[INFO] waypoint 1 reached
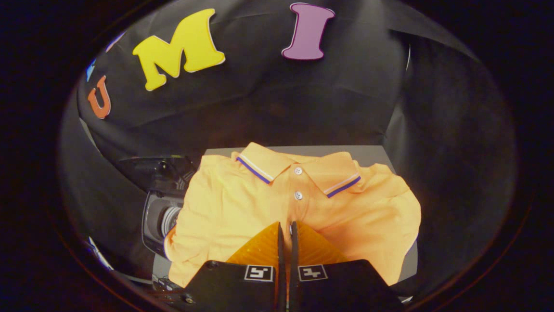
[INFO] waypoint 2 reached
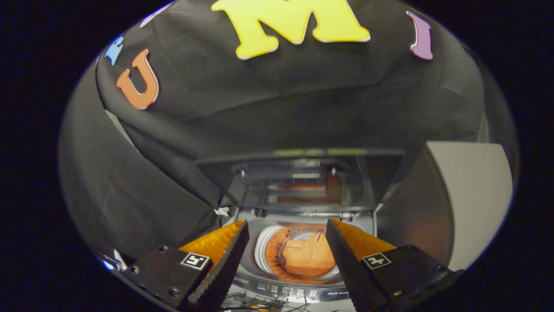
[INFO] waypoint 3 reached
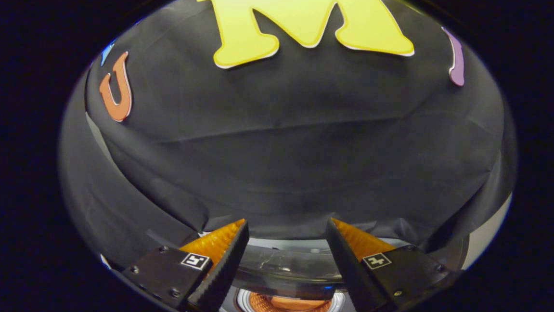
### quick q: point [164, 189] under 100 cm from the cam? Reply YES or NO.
YES

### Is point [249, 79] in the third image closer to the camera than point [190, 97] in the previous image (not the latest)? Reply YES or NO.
YES

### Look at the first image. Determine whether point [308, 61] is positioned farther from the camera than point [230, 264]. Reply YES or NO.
YES

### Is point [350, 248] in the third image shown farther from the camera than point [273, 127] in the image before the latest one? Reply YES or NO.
NO

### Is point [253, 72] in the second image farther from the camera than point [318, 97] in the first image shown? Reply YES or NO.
NO

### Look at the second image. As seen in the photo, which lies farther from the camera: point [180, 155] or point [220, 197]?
point [220, 197]

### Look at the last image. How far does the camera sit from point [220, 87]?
27.6 cm

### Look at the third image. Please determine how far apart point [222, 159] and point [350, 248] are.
41.3 cm

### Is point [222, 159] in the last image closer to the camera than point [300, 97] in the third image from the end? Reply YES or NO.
YES

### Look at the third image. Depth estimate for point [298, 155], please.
38.2 cm

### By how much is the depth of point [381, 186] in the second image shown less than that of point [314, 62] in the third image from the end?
20.4 cm

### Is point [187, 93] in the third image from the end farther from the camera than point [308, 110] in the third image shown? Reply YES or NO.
YES

